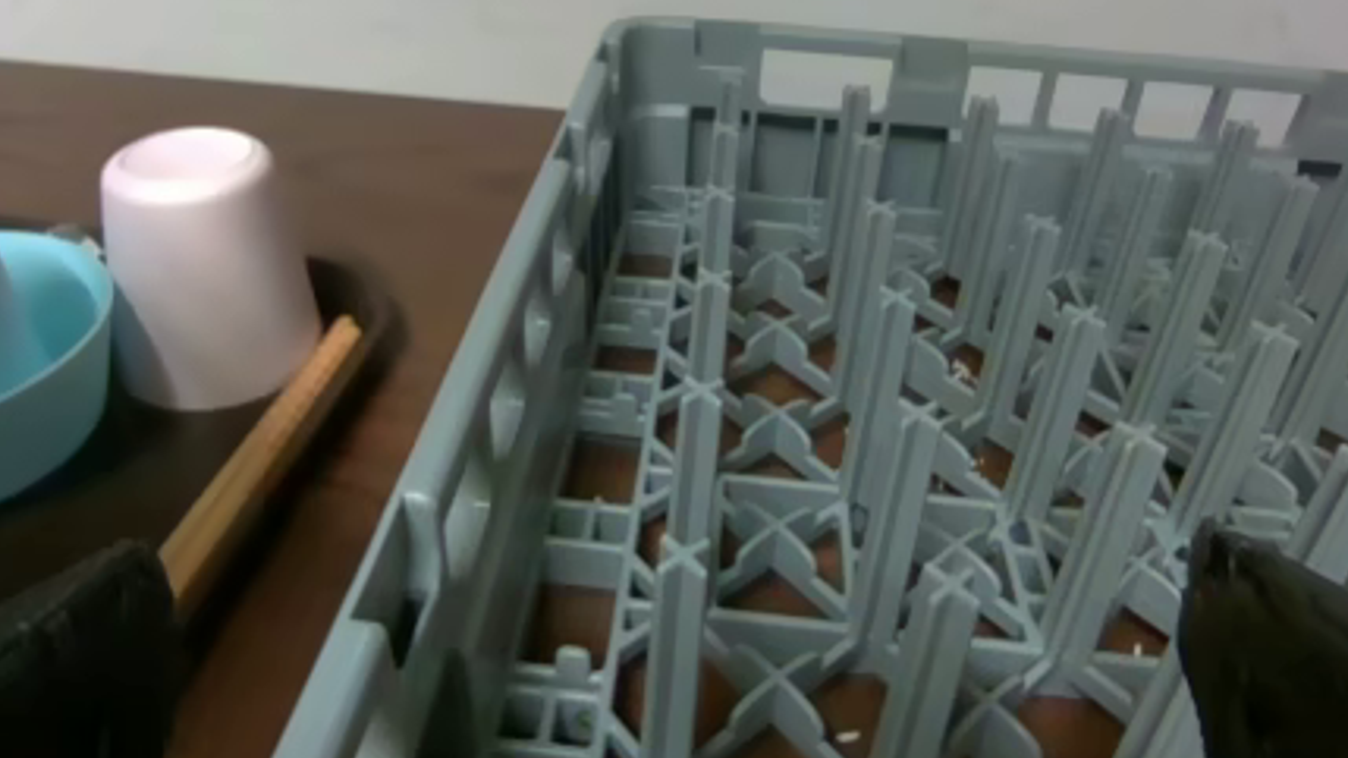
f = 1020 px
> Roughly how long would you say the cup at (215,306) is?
0.096m
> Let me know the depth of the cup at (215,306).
0.344m
